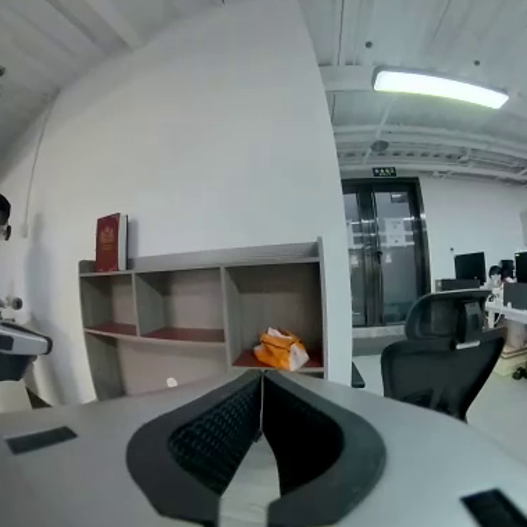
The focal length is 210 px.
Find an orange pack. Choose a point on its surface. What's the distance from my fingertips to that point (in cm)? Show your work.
Where the fingertips would meet: at (253, 370), depth ≈ 10.7 cm
Orange pack: at (281, 349), depth ≈ 51.9 cm
Ahead = object depth − fingertip depth = 51.9 − 10.7 = 41.2 cm
Right of the fingertips ≈ 4.7 cm
Down from the fingertips ≈ 14.7 cm
Straight-line distance = √(ahead² + right² + down²) = √(41.2² + 4.7² + 14.7²) = 44.0 cm
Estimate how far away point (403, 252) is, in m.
3.06
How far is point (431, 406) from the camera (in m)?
0.63
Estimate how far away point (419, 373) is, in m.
0.58
